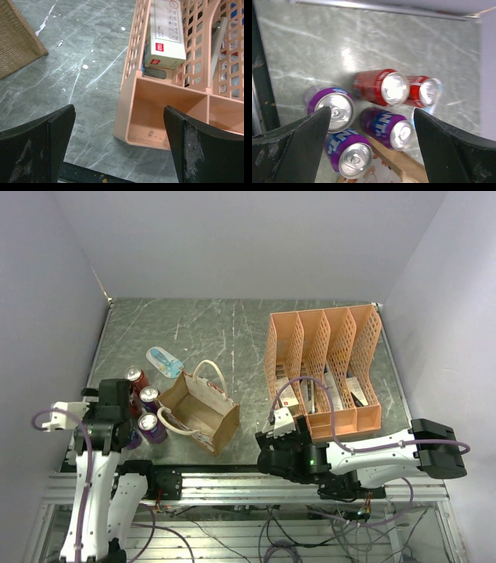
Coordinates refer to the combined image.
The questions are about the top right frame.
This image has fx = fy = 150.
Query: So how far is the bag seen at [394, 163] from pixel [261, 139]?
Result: They're about 0.204 m apart.
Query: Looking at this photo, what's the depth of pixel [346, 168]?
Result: It's roughly 0.211 m from the lens.
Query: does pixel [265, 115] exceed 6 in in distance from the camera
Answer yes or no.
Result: yes
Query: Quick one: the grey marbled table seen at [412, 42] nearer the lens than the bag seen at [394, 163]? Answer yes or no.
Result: no
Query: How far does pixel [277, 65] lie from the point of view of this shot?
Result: The depth is 0.255 m.
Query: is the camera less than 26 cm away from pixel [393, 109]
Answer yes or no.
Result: no
